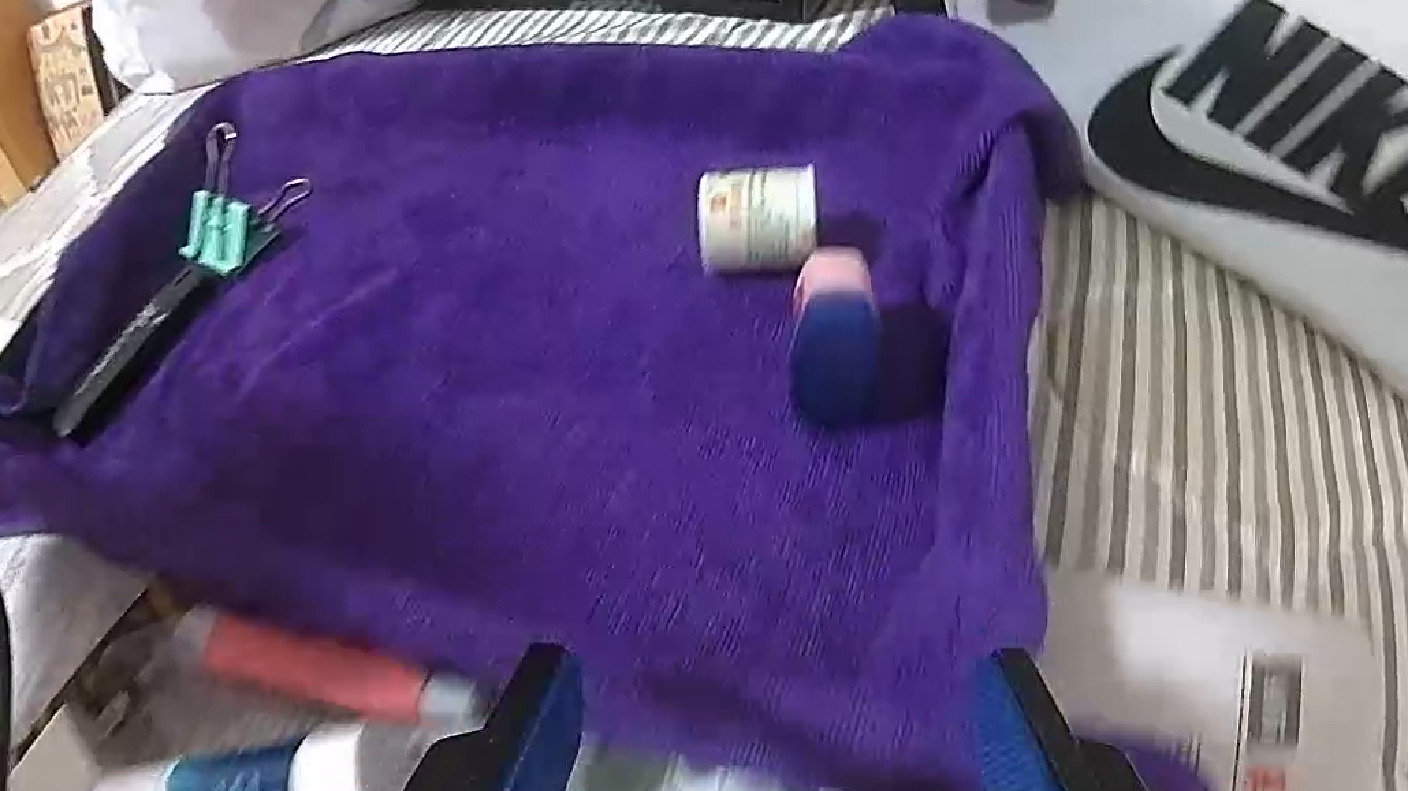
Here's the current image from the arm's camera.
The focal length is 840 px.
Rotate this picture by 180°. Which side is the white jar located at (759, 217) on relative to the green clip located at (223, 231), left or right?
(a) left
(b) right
(a)
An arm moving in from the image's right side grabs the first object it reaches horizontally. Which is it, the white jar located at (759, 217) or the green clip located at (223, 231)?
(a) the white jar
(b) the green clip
(a)
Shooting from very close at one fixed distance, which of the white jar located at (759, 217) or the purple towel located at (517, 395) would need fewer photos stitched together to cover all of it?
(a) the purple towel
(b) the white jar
(b)
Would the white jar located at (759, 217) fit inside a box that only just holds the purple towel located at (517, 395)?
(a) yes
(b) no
(a)
